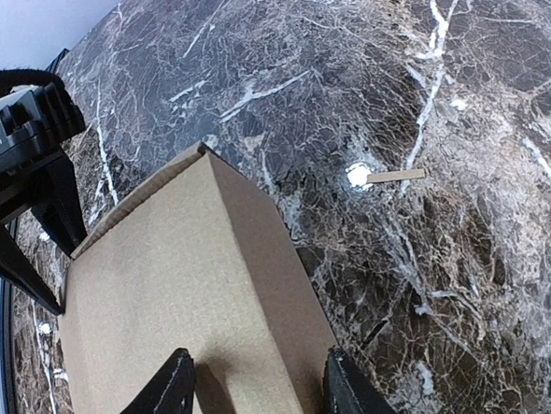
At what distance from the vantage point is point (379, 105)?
169 mm

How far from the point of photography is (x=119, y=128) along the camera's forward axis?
0.29 meters

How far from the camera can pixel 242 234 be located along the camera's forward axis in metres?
0.11

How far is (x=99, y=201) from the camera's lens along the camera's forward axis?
0.26m

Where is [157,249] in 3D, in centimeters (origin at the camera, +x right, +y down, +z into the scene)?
(-4.6, 1.7, 11.7)

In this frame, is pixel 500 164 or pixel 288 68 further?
pixel 288 68

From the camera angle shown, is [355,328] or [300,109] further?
[300,109]

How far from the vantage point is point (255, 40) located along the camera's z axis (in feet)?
0.78

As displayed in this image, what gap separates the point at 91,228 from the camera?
9.89 inches

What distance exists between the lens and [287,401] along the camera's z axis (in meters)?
0.08

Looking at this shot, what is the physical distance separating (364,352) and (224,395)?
0.240 feet

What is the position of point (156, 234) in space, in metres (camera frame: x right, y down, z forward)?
(-0.047, 0.011, 0.120)

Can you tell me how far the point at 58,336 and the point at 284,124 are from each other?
26.6cm

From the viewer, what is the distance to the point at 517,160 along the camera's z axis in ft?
0.41

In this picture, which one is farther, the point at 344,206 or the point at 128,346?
the point at 344,206

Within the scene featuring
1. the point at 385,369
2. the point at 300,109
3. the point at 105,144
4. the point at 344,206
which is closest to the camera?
the point at 385,369

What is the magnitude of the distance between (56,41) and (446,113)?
0.79 meters

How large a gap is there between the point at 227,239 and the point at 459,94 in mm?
145

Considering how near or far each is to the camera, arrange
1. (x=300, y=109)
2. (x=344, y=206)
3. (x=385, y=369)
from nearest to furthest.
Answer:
(x=385, y=369) < (x=344, y=206) < (x=300, y=109)

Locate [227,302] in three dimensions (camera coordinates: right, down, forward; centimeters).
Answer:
(-1.5, 2.9, 9.4)

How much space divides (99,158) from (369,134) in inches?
10.09

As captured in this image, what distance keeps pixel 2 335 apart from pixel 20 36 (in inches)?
25.19

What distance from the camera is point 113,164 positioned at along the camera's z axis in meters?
0.27
